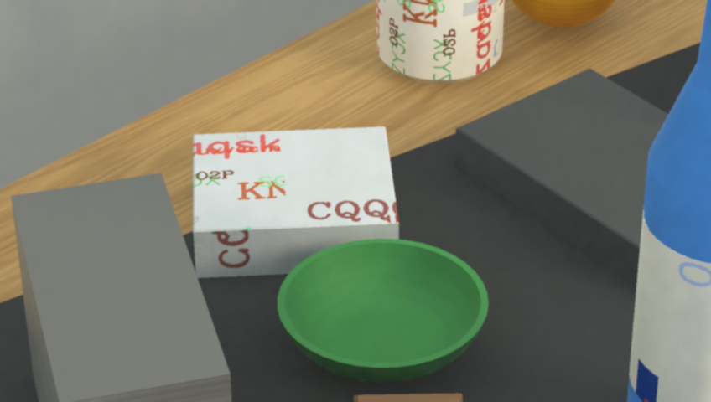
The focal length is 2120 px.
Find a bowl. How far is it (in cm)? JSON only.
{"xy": [382, 309], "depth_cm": 89.9}
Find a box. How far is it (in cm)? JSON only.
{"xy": [288, 197], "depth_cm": 92.9}
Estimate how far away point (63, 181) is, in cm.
98.9
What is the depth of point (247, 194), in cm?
93.1
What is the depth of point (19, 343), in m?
0.889
